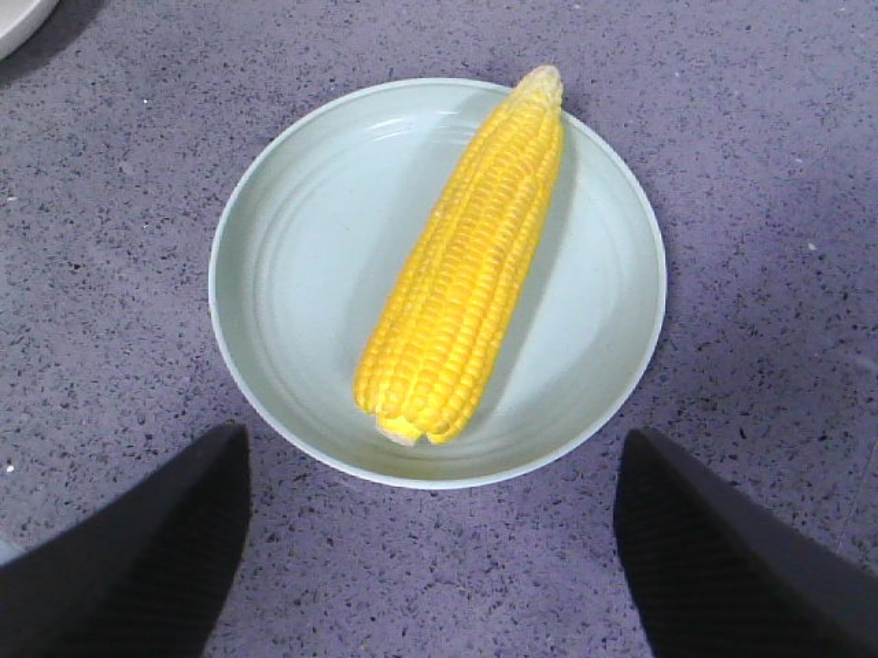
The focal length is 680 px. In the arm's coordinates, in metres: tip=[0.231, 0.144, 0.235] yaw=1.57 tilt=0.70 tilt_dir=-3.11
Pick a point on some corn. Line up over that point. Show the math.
Corn: at (431, 350)
Going straight down, the gripper lands at: (438, 513)
Error right in the image: about -0.003 m
Error up in the image: about 0.056 m
Image right, in the arm's axes = (cos(yaw), sin(yaw)) = (cos(1.57), sin(1.57)) = (0.001, 1.000)
Image up, in the arm's axes = (-sin(yaw), cos(yaw)) = (-1.000, 0.001)
Move = error right * image right + error up * image up = -0.003 * (0.001, 1.000) + 0.056 * (-1.000, 0.001) = (-0.056, -0.003) m
New position = tip + move = (0.231, 0.144) + (-0.056, -0.003) = (0.175, 0.141) m
Length of the move = sqrt((-0.056)^2 + (-0.003)^2) = 0.056 m
Lined up to begin with (within 0.02 m)? 0.056 >= 0.02, so no
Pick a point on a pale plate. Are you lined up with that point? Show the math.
Pale plate: at (324, 215)
Going straight down, the gripper lands at: (438, 513)
Error right in the image: about -0.056 m
Error up in the image: about 0.135 m
Image right, in the arm's axes = (cos(yaw), sin(yaw)) = (cos(1.57), sin(1.57)) = (0.001, 1.000)
Image up, in the arm's axes = (-sin(yaw), cos(yaw)) = (-1.000, 0.001)
Move = error right * image right + error up * image up = -0.056 * (0.001, 1.000) + 0.135 * (-1.000, 0.001) = (-0.135, -0.056) m
New position = tip + move = (0.231, 0.144) + (-0.135, -0.056) = (0.096, 0.088) m
Length of the move = sqrt((-0.135)^2 + (-0.056)^2) = 0.146 m
Lined up (within 0.02 m)? 0.146 >= 0.02, so no
